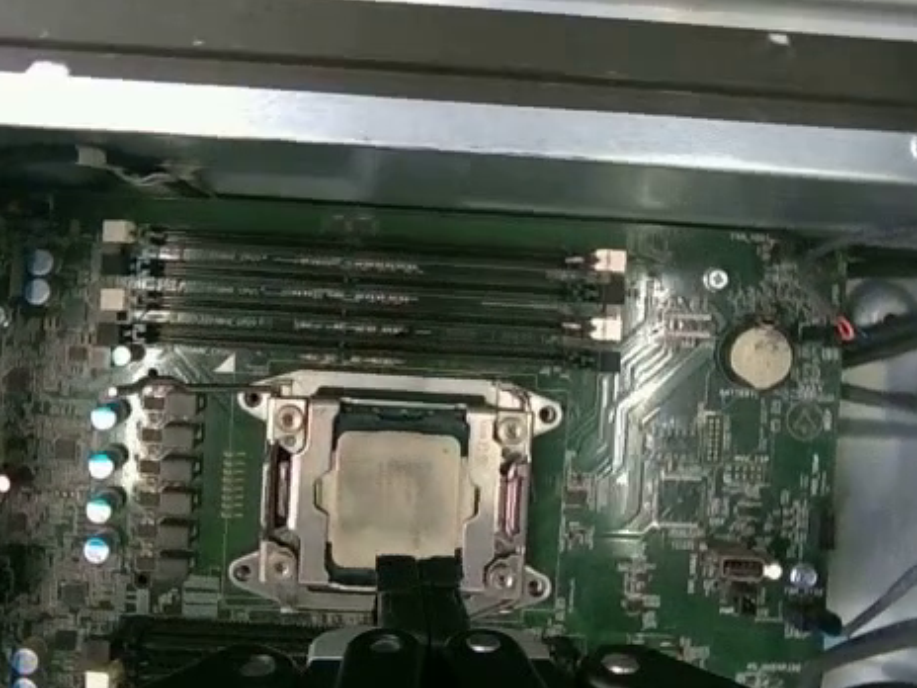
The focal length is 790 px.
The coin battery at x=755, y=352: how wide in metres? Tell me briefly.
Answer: Close to 0.023 meters.
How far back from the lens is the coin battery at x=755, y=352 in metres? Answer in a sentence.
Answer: The coin battery at x=755, y=352 sits about 0.247 meters away.
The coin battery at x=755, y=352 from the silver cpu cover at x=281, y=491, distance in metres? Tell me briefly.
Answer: Around 0.155 meters.
